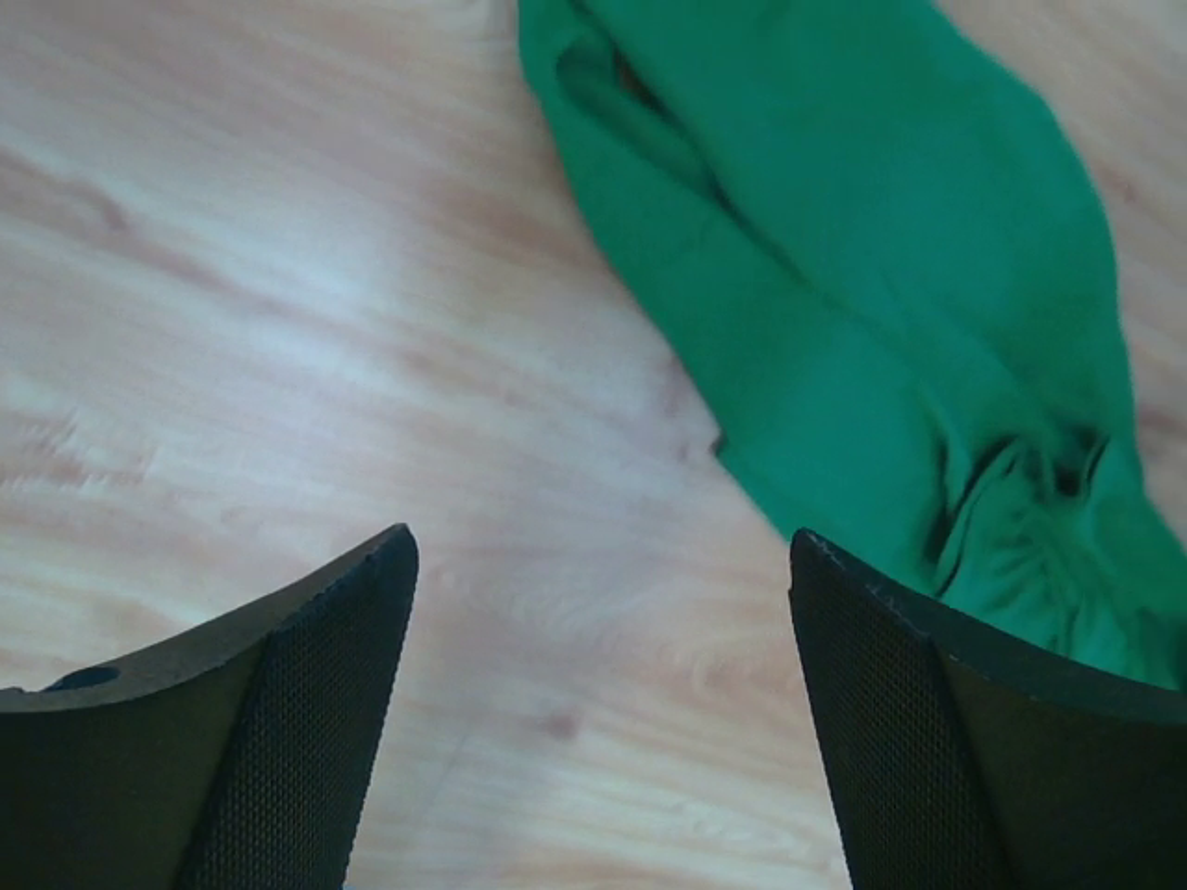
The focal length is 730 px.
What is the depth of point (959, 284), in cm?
31.0
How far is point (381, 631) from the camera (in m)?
0.124
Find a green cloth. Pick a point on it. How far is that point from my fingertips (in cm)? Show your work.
Where the fingertips would meet: pixel (600, 550), depth: about 14.9 cm
Green cloth: pixel (846, 214), depth: about 29.1 cm
Ahead = object depth - fingertip depth = 29.1 - 14.9 = 14.2 cm
Right of the fingertips: about 9.8 cm
Down from the fingertips: about -11.6 cm
Total distance = sqrt(ahead^2 + right^2 + down^2) = sqrt(14.2^2 + 9.8^2 + (-11.6)^2) = 20.8 cm
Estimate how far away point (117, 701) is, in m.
0.062
